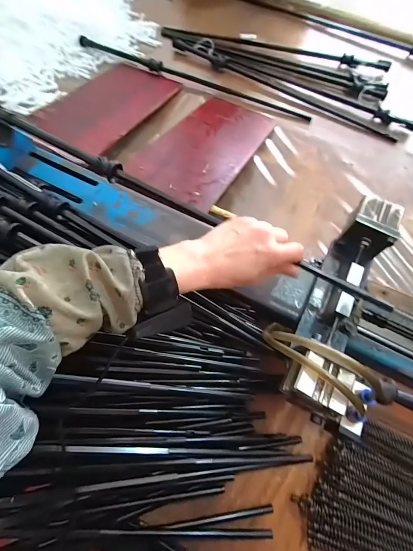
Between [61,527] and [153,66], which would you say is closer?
[61,527]

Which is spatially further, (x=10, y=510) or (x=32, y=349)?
(x=10, y=510)

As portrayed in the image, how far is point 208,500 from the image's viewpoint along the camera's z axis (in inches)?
14.38

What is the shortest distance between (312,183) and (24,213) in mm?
508

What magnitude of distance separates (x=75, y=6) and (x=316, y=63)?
62.3 centimetres

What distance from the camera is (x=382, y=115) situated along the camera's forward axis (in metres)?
0.648

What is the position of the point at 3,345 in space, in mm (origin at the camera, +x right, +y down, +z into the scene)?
(-141, 48, 198)

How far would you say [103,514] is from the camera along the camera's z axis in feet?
1.094

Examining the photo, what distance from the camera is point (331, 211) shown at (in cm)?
55.4

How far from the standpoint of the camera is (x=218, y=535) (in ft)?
1.147

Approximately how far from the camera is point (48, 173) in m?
0.452

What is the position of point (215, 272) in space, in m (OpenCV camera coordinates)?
(0.009, -0.003, 0.294)

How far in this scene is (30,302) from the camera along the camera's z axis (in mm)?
208

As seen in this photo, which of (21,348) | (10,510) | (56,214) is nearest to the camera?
(21,348)

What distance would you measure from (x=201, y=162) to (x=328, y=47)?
25.54 inches

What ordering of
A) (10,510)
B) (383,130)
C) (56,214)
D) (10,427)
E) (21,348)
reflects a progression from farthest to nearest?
(383,130), (56,214), (10,510), (21,348), (10,427)

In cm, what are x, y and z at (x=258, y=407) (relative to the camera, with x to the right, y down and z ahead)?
(7.3, 18.8, 40.4)

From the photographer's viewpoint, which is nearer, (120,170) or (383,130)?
(120,170)

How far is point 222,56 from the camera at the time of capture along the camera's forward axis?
0.689 meters

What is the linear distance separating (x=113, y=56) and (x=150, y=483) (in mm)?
887

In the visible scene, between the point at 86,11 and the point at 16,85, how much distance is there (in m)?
0.274

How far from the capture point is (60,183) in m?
0.447

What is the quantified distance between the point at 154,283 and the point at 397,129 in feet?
2.282
